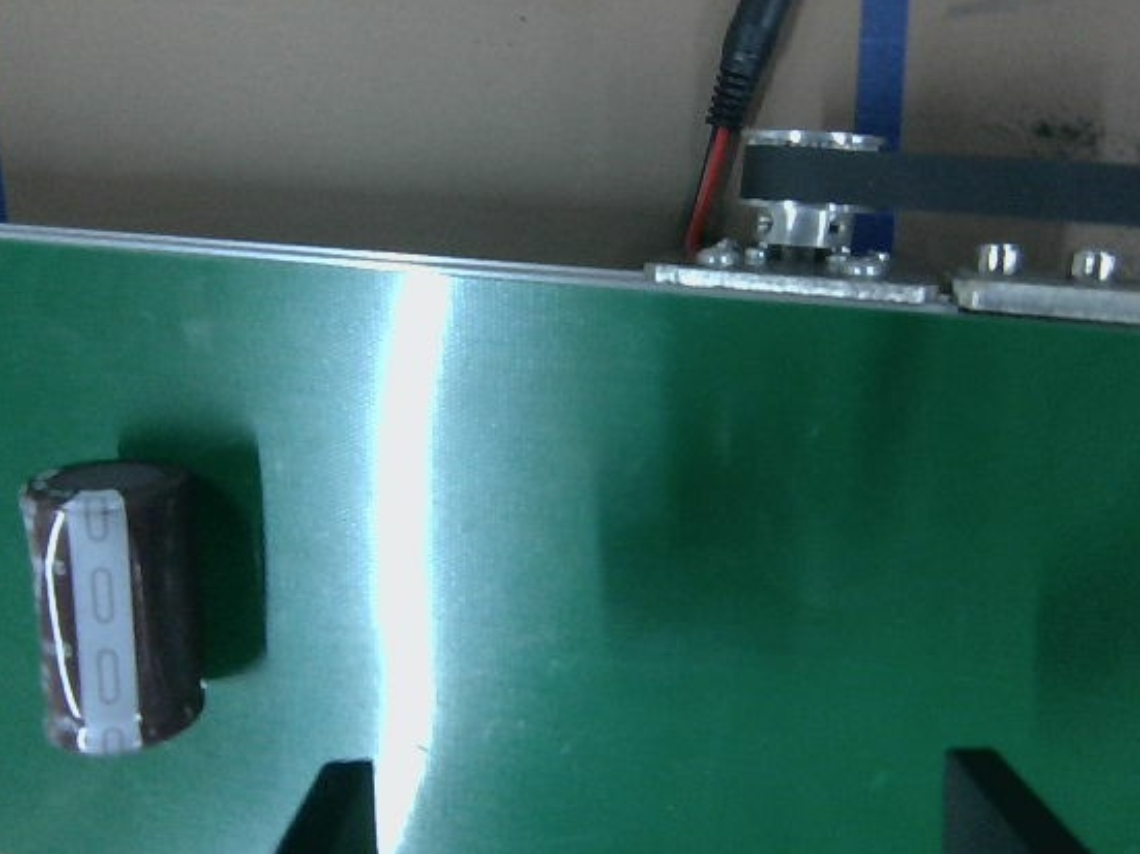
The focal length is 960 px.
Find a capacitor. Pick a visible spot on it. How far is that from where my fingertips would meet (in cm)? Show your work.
Where the fingertips would meet: pixel (654, 777), depth ~ 16.0 cm
Capacitor: pixel (106, 522), depth ~ 18.1 cm
Ahead = object depth - fingertip depth = 18.1 - 16.0 = 2.1 cm
Right of the fingertips ~ -10.2 cm
Down from the fingertips ~ -4.0 cm
Distance = sqrt(ahead**2 + right**2 + down**2) = sqrt(2.1**2 + (-10.2)**2 + (-4.0)**2) = 11.2 cm
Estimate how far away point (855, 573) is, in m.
0.17
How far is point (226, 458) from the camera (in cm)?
19.6
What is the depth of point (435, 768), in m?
0.20
